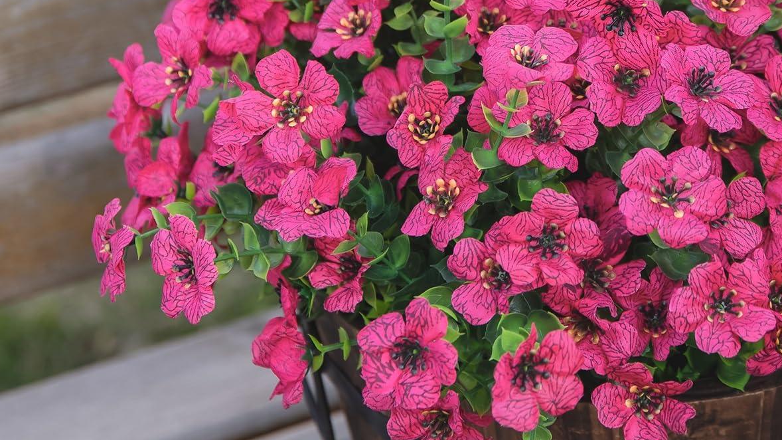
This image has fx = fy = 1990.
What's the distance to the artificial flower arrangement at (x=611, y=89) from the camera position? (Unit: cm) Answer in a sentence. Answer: Looking through the camera, the artificial flower arrangement at (x=611, y=89) is about 69.2 centimeters away.
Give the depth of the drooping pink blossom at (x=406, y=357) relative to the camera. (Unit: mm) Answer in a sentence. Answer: The drooping pink blossom at (x=406, y=357) is at a depth of 684 millimeters.
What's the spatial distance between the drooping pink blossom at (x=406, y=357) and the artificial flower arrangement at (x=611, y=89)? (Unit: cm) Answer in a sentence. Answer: The estimated distance from the artificial flower arrangement at (x=611, y=89) to the drooping pink blossom at (x=406, y=357) is 11.7 centimeters.
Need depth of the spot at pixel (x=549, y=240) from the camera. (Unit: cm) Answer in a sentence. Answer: The range from the camera to the spot at pixel (x=549, y=240) is 68.4 centimeters.
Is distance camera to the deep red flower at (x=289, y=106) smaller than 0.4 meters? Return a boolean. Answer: False
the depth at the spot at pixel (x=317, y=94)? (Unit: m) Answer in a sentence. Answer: Along the camera's viewing axis, the spot at pixel (x=317, y=94) is 0.703 meters out.
